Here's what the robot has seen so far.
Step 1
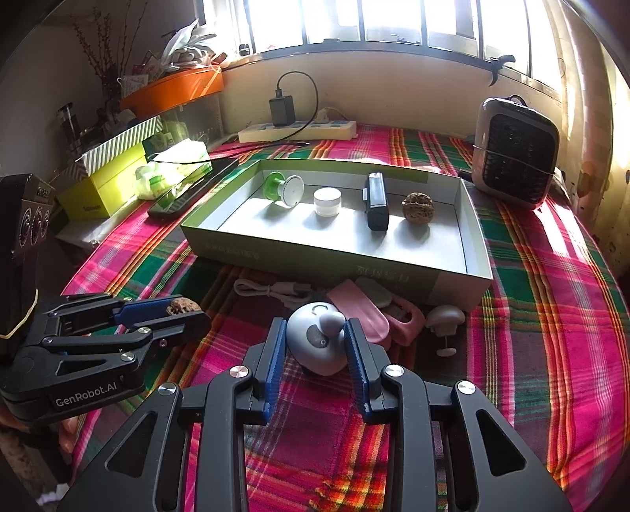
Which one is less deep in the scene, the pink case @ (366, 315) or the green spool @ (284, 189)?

The pink case

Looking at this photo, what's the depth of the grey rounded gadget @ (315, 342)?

11.4 centimeters

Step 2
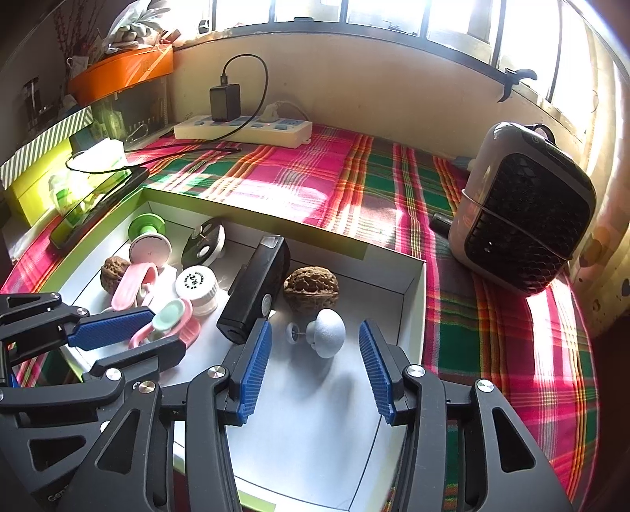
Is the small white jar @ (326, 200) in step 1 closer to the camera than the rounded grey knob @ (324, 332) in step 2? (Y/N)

N

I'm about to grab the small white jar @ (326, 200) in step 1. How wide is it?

2.6 centimeters

